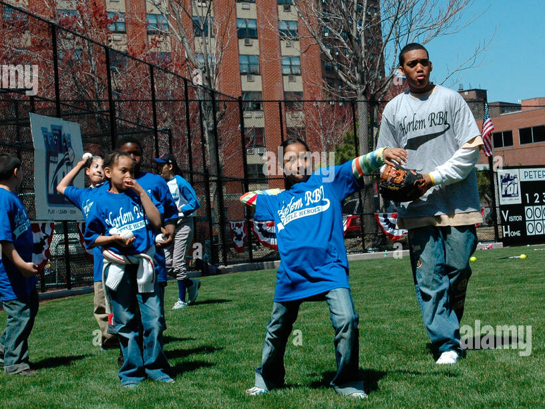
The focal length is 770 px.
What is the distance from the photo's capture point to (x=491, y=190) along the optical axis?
77.6 feet

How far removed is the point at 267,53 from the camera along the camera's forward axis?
5536 centimetres

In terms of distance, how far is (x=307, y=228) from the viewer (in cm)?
472

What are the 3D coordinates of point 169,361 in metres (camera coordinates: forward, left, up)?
(6.47, 0.86, -1.31)

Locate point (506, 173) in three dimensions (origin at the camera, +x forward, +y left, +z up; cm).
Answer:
(2272, -699, 93)

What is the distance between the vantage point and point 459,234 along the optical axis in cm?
535

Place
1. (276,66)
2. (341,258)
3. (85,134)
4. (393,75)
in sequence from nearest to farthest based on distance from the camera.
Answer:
(341,258), (85,134), (393,75), (276,66)

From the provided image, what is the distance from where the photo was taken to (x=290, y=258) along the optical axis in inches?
186

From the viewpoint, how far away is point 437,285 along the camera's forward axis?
531cm

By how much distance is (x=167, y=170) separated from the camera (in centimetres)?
968

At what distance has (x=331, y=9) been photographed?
26418mm

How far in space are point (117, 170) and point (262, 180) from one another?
51.9 ft

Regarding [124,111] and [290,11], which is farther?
[290,11]

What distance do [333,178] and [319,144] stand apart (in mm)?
40699

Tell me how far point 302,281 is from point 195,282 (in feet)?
20.8

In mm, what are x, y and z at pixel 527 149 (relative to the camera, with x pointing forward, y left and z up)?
(73215, -24533, 5304)

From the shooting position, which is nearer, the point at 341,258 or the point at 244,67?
the point at 341,258

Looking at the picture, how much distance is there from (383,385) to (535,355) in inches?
51.0

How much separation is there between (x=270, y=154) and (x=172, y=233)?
63.1 ft

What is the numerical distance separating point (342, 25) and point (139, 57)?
11449mm

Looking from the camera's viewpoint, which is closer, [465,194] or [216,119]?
[465,194]

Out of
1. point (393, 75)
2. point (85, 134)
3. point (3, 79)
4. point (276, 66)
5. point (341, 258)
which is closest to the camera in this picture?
point (341, 258)

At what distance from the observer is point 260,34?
186ft
